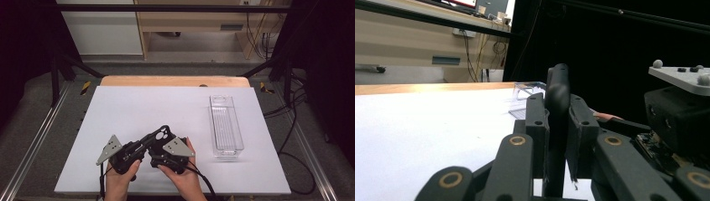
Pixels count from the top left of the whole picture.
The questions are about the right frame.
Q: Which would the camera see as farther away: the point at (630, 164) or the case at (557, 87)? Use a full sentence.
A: Out of the point at (630, 164) and the case at (557, 87), the one further from the camera is the case at (557, 87).
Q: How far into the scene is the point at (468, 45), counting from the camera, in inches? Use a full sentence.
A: The distance from the camera to the point at (468, 45) is 61.2 inches.
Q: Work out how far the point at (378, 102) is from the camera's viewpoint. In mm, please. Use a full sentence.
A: Measured from the camera, the point at (378, 102) is 359 millimetres away.
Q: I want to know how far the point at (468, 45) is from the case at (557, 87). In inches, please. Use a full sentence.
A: Taking depth into account, the point at (468, 45) and the case at (557, 87) are 63.2 inches apart.
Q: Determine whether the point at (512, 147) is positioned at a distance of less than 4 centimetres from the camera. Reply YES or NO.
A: NO
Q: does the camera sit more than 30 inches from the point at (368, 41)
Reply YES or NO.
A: YES
